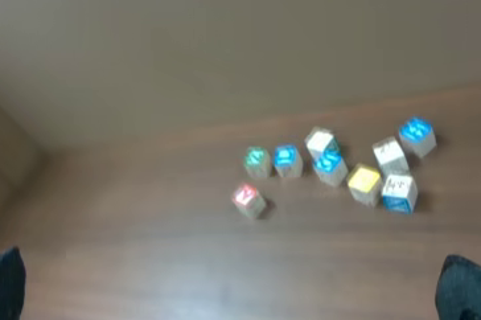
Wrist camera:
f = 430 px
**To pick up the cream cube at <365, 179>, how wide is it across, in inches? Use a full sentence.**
The span of the cream cube at <365, 179> from edge to edge is 1.4 inches.

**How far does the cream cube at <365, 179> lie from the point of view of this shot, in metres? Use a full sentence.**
In this image, the depth of the cream cube at <365, 179> is roughly 0.511 metres.

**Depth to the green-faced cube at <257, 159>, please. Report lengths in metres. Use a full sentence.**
The green-faced cube at <257, 159> sits 0.630 metres from the camera.

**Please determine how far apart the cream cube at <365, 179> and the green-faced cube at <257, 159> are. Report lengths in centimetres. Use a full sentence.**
Taking depth into account, the cream cube at <365, 179> and the green-faced cube at <257, 159> are 17.1 centimetres apart.

